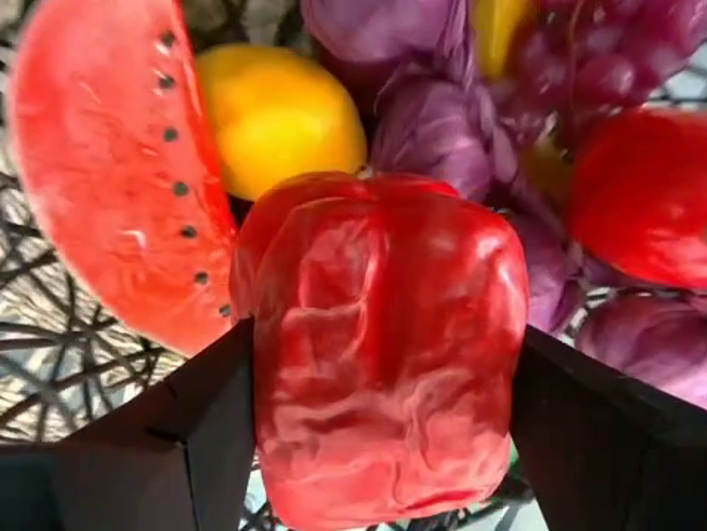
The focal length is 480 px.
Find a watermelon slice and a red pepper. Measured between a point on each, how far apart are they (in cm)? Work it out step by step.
Watermelon slice: at (99, 164), depth ≈ 15.5 cm
Red pepper: at (682, 194), depth ≈ 13.6 cm
Difference across the image ≈ 17.6 cm
Depth difference = 15.5 − 13.6 = 1.9 cm
Distance = √(difference across the image² + depth difference²) = √(17.6² + 1.9²) = 17.7 cm
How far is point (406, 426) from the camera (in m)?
0.09
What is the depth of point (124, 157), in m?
0.15
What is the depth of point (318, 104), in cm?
16.3
